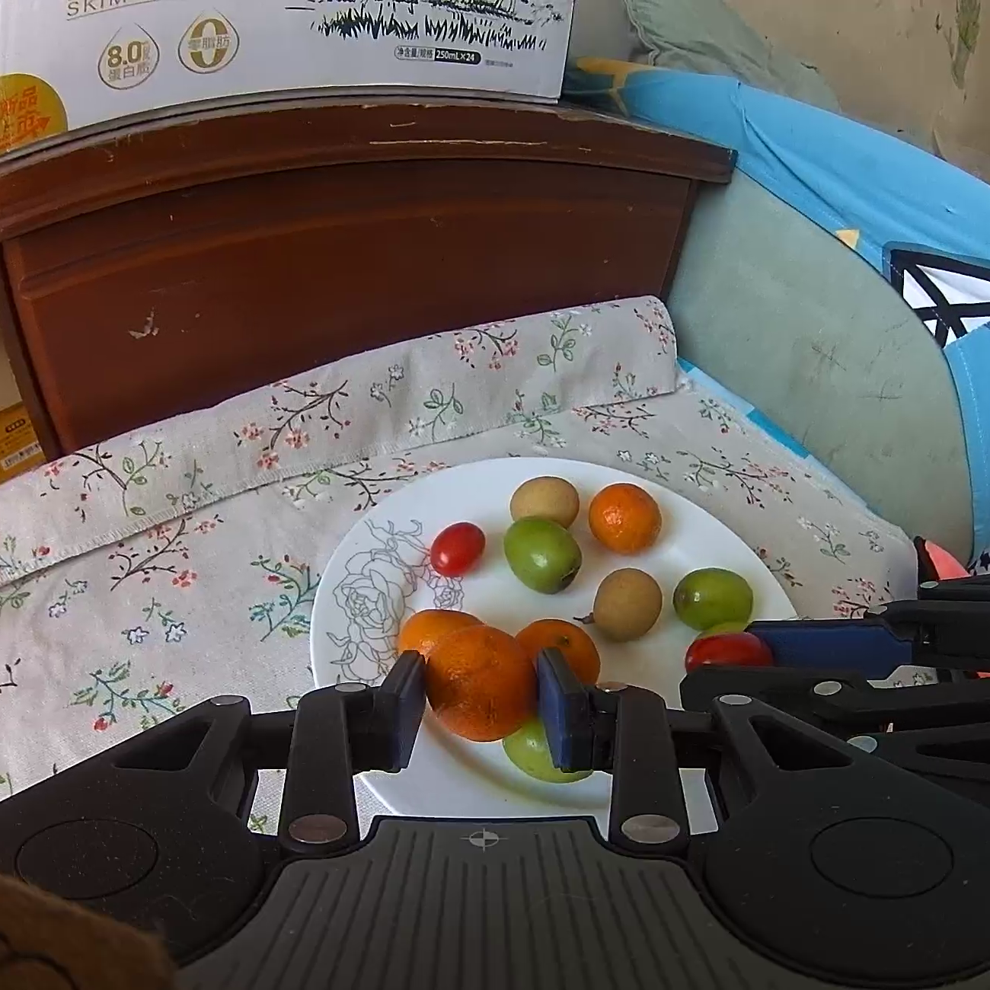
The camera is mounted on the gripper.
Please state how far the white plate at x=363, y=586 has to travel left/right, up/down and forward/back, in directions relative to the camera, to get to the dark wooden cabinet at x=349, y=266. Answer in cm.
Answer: left by 2.3 centimetres, up by 15.5 centimetres, forward by 4.8 centimetres
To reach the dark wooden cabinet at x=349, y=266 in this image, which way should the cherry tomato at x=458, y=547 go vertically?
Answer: up
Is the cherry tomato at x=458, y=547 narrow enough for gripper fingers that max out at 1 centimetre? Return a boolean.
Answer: false
